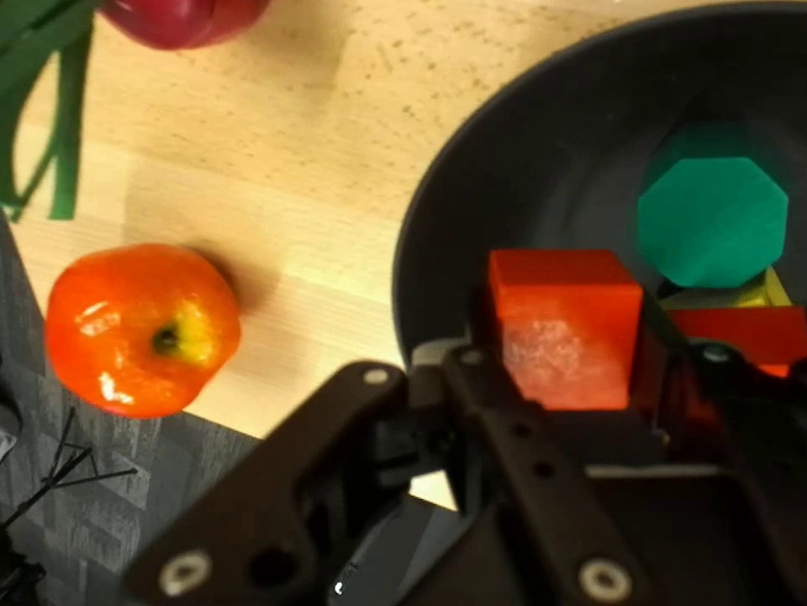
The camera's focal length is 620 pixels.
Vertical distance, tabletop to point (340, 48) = 0 centimetres
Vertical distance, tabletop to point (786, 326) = 5 centimetres
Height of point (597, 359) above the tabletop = 8 centimetres
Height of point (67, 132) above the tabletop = 8 centimetres
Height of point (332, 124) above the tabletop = 0 centimetres
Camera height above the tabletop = 20 centimetres
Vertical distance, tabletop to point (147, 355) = 6 centimetres
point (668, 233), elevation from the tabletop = 4 centimetres
